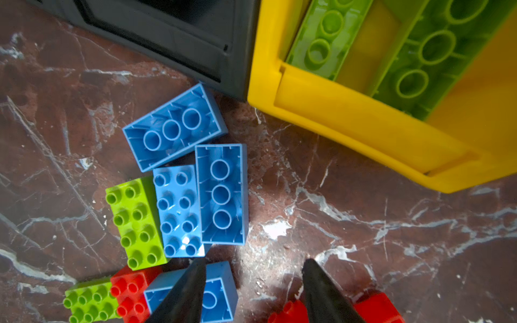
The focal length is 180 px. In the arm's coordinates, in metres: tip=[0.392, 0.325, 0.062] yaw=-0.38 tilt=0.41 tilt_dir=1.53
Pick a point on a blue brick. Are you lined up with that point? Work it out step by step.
Blue brick: at (173, 179)
Where the gripper would land: (262, 225)
Error right in the image ≈ -0.063 m
Error up in the image ≈ 0.035 m
Image right, in the arm's axes = (cos(yaw), sin(yaw)) = (cos(-0.38), sin(-0.38)) = (0.929, -0.371)
Image up, in the arm's axes = (-sin(yaw), cos(yaw)) = (0.371, 0.929)
Move = error right × image right + error up × image up = -0.063 × (0.929, -0.371) + 0.035 × (0.371, 0.929) = (-0.046, 0.056) m
Target = tip + move = (0.392, 0.325) + (-0.046, 0.056) = (0.346, 0.381) m
Length of the move = √((-0.046)² + 0.056²) = 0.072 m
Lined up (within 0.02 m)? 0.072 ≥ 0.02, so no
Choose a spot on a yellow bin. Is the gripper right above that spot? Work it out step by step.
Yellow bin: at (455, 151)
Where the gripper would land: (262, 225)
Error right in the image ≈ 0.092 m
Error up in the image ≈ 0.056 m
Image right, in the arm's axes = (cos(yaw), sin(yaw)) = (cos(-0.38), sin(-0.38)) = (0.929, -0.371)
Image up, in the arm's axes = (-sin(yaw), cos(yaw)) = (0.371, 0.929)
Move = error right × image right + error up × image up = 0.092 × (0.929, -0.371) + 0.056 × (0.371, 0.929) = (0.106, 0.018) m
Target = tip + move = (0.392, 0.325) + (0.106, 0.018) = (0.498, 0.343) m
Length of the move = √(0.106² + 0.018²) = 0.108 m
Lined up (within 0.02 m)? 0.108 ≥ 0.02, so no
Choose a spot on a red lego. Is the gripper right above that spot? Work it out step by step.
Red lego: at (130, 283)
Where the gripper would land: (262, 225)
Error right in the image ≈ -0.101 m
Error up in the image ≈ -0.041 m
Image right, in the arm's axes = (cos(yaw), sin(yaw)) = (cos(-0.38), sin(-0.38)) = (0.929, -0.371)
Image up, in the arm's axes = (-sin(yaw), cos(yaw)) = (0.371, 0.929)
Move = error right × image right + error up × image up = -0.101 × (0.929, -0.371) + (-0.041) × (0.371, 0.929) = (-0.109, -0.001) m
Target = tip + move = (0.392, 0.325) + (-0.109, -0.001) = (0.283, 0.324) m
Length of the move = √((-0.109)² + (-0.001)²) = 0.109 m
Lined up (within 0.02 m)? 0.109 ≥ 0.02, so no
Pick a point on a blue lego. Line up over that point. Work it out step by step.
Blue lego: at (185, 122)
Where the gripper would land: (262, 225)
Error right in the image ≈ -0.050 m
Error up in the image ≈ 0.073 m
Image right, in the arm's axes = (cos(yaw), sin(yaw)) = (cos(-0.38), sin(-0.38)) = (0.929, -0.371)
Image up, in the arm's axes = (-sin(yaw), cos(yaw)) = (0.371, 0.929)
Move = error right × image right + error up × image up = -0.050 × (0.929, -0.371) + 0.073 × (0.371, 0.929) = (-0.019, 0.086) m
Target = tip + move = (0.392, 0.325) + (-0.019, 0.086) = (0.373, 0.411) m
Length of the move = √((-0.019)² + 0.086²) = 0.088 m
Lined up already (within 0.02 m)? 0.088 ≥ 0.02, so no
